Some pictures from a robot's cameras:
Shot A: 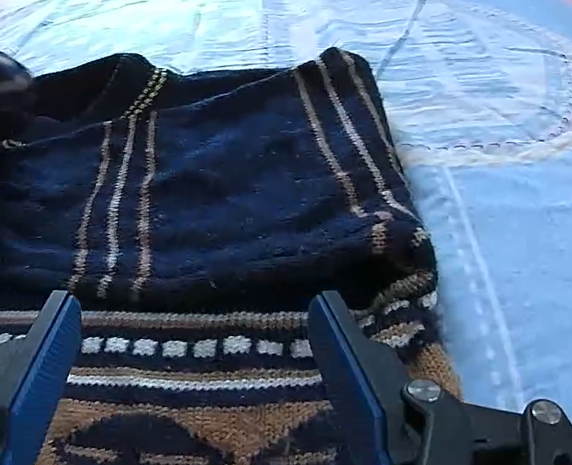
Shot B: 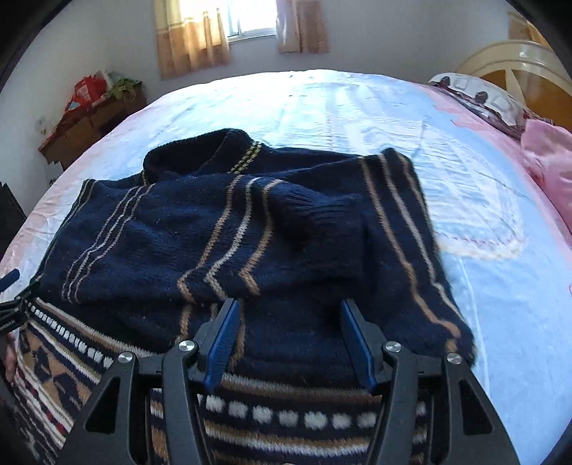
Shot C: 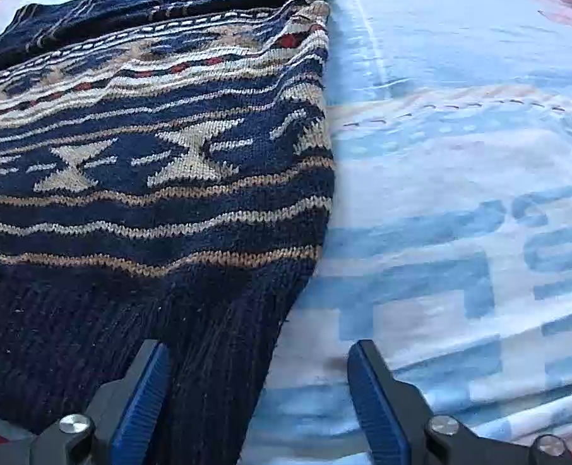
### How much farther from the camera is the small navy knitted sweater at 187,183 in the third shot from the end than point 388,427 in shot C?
6.5 inches

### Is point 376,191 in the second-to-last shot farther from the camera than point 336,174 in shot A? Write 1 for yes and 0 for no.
0

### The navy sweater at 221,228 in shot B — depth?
6.0 inches

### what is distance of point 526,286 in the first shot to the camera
7.3 inches

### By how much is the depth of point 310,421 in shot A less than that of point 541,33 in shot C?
3.8 inches

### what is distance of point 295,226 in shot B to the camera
5.5 inches

